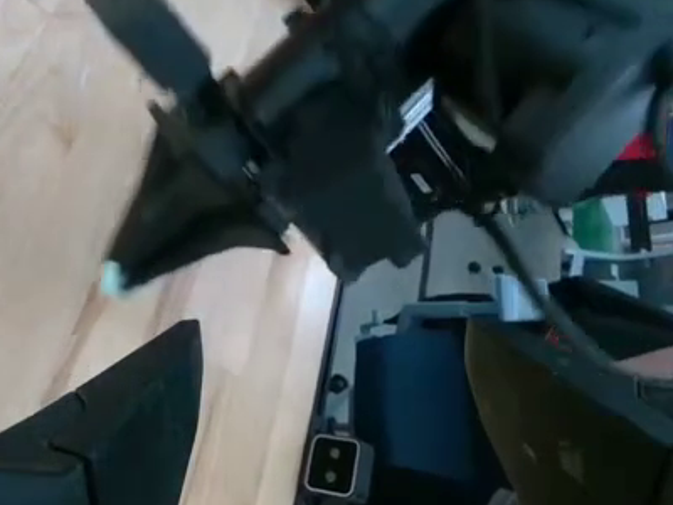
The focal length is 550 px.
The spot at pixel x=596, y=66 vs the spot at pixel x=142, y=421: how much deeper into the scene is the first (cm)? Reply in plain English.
Around 10.9 cm deeper.
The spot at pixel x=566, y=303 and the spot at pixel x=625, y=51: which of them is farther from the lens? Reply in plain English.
The spot at pixel x=566, y=303 sits farther back.
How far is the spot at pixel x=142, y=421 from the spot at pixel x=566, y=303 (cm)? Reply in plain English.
My estimate is 141.7 cm.
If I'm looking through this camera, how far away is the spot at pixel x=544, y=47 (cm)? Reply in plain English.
18.8 cm.
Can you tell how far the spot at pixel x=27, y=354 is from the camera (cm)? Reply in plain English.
Somewhere near 27.0 cm.
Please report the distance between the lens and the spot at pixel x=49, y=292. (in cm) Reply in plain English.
28.5 cm.
